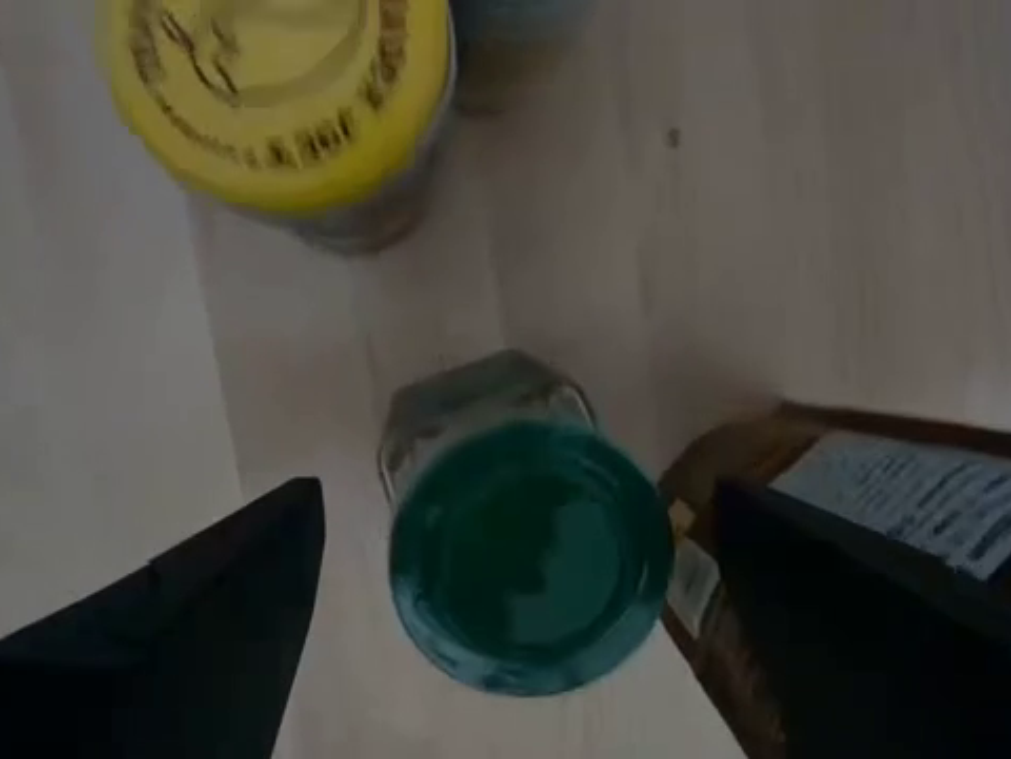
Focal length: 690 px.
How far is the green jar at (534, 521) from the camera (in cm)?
10.4
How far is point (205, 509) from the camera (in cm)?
20.9
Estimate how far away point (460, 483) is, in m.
0.103
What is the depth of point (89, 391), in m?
0.203
